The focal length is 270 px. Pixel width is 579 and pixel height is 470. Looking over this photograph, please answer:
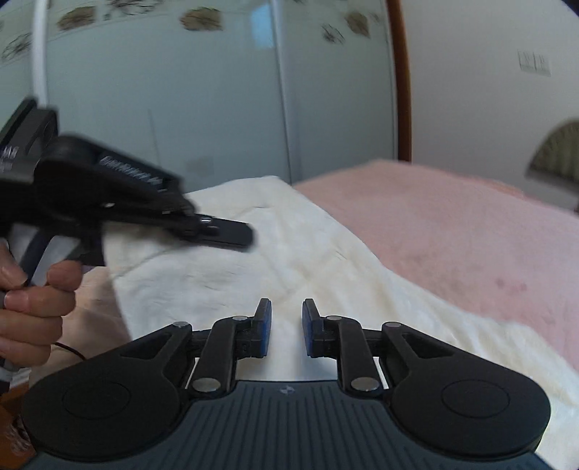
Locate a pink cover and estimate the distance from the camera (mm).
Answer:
[470,231], 353 mm

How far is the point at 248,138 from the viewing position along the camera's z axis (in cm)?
79.8

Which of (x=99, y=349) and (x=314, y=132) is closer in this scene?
(x=99, y=349)

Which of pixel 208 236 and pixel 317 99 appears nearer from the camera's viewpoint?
pixel 208 236

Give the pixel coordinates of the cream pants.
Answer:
(274, 253)

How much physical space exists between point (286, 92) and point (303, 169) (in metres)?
0.296

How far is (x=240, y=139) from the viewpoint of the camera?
2.565 feet

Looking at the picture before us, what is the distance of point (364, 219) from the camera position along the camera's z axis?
40.7cm

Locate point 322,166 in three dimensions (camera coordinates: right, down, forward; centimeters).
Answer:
(14.1, -30.3, 105.6)

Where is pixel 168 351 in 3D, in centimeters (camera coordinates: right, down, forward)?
(-3.4, 3.1, 6.7)

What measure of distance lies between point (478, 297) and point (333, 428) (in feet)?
0.921

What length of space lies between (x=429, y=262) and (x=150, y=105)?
2.329 ft

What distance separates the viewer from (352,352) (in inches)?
2.84

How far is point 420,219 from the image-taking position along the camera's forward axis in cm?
39.6

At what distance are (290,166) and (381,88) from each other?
709 mm

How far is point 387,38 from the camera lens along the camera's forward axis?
104.4 cm

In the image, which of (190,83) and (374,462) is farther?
(190,83)

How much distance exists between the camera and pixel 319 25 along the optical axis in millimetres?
806

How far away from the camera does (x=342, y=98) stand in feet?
3.306
